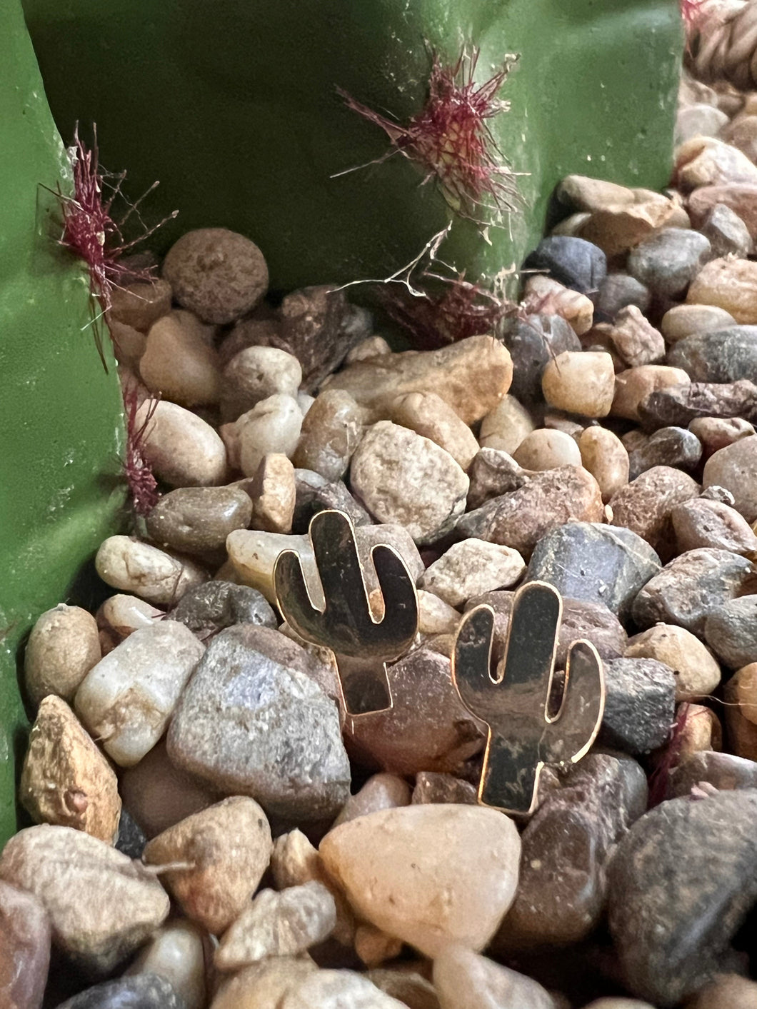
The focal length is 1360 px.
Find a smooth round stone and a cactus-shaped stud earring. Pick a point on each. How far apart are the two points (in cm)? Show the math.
Smooth round stone: at (426, 870), depth ≈ 7.2 cm
Cactus-shaped stud earring: at (527, 696), depth ≈ 7.5 cm
Gap in the image plane ≈ 1.0 cm
Depth gap = 7.5 - 7.2 = 0.3 cm
Total distance = √(gap in the image plane² + depth gap²) = √(1.0² + 0.3²) = 1.0 cm
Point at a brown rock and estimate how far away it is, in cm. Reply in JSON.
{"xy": [437, 374], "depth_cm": 11.2}
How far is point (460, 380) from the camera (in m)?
0.111
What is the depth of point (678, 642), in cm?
8.5
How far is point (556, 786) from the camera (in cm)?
7.8
